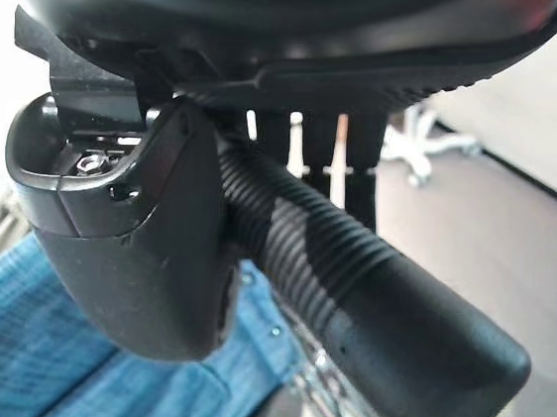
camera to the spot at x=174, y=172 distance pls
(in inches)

2.5 inches

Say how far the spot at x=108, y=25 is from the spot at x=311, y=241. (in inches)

2.3 inches

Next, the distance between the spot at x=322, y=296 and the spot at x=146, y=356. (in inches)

2.0 inches

